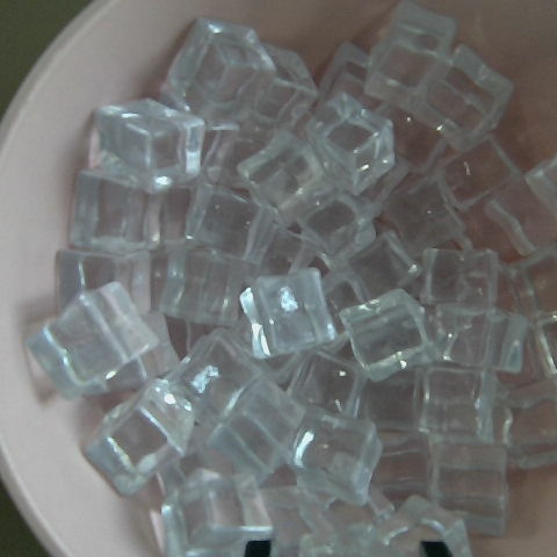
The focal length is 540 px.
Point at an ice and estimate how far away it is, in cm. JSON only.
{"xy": [149, 139], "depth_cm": 15.7}
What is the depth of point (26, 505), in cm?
13.5
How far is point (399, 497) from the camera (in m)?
0.19
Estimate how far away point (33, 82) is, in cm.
12.7
